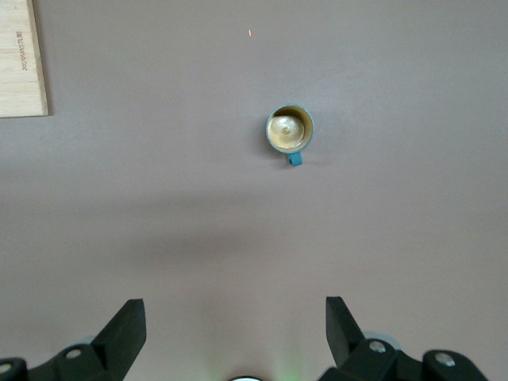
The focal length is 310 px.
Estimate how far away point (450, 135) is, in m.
0.606
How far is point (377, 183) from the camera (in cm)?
62.5
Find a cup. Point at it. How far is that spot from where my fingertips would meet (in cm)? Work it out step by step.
Where the fingertips would meet: at (235, 303), depth ≈ 16.4 cm
Cup: at (290, 125), depth ≈ 60.9 cm
Forward = object depth - fingertip depth = 60.9 - 16.4 = 44.5 cm
Right of the fingertips ≈ 7.9 cm
Down from the fingertips ≈ -19.2 cm
Straight-line distance = √(forward² + right² + down²) = √(44.5² + 7.9² + (-19.2)²) = 49.1 cm
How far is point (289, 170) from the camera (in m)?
0.625
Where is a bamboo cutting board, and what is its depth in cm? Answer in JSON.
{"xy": [21, 81], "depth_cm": 60.0}
